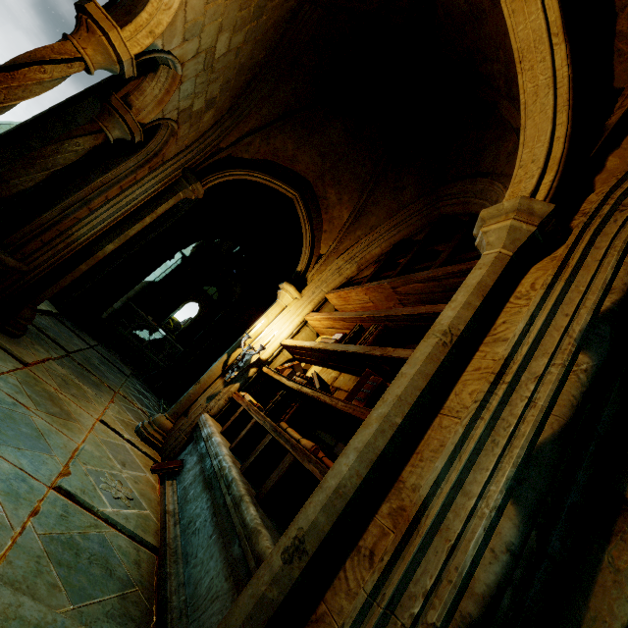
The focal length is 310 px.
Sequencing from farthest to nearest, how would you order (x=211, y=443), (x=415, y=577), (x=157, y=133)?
1. (x=157, y=133)
2. (x=211, y=443)
3. (x=415, y=577)

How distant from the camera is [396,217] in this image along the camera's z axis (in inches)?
201

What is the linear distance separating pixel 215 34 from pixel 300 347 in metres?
3.54

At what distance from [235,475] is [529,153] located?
3.34 metres

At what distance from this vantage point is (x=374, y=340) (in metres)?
3.22

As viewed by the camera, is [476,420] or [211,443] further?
[211,443]

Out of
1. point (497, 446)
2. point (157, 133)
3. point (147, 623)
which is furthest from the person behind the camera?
point (157, 133)

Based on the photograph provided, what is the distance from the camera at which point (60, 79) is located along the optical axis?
229cm

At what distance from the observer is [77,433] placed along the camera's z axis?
325cm

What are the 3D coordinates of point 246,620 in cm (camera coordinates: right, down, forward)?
(-25, 113, 116)

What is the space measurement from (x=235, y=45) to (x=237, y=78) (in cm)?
69

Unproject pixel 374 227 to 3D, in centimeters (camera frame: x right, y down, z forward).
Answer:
(104, -150, 542)

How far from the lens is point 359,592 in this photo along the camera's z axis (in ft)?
3.71

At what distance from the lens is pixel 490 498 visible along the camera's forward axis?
1223mm

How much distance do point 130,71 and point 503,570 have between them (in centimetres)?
380

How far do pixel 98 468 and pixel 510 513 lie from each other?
130 inches

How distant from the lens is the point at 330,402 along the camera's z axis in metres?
2.74

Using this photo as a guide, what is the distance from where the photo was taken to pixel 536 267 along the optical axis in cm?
185

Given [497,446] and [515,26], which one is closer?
[497,446]

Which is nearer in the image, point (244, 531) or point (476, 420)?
point (476, 420)

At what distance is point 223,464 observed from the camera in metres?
2.96

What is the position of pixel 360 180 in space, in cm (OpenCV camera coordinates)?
(84, -242, 566)

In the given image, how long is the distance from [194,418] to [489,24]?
5873mm
